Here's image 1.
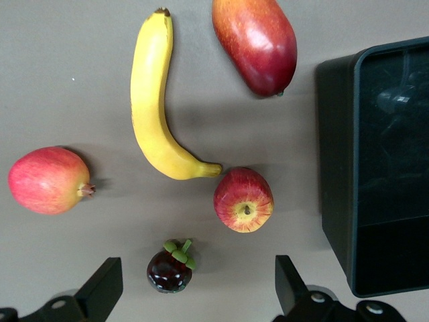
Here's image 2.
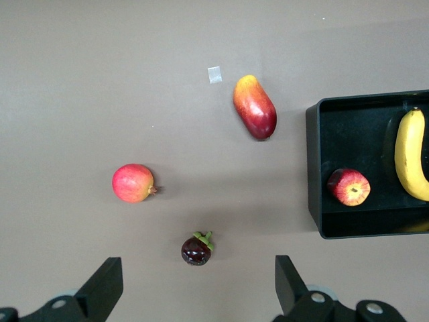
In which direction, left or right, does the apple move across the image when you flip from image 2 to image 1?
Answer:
left
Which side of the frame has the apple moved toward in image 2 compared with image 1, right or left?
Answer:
right
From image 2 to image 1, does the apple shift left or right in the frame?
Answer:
left
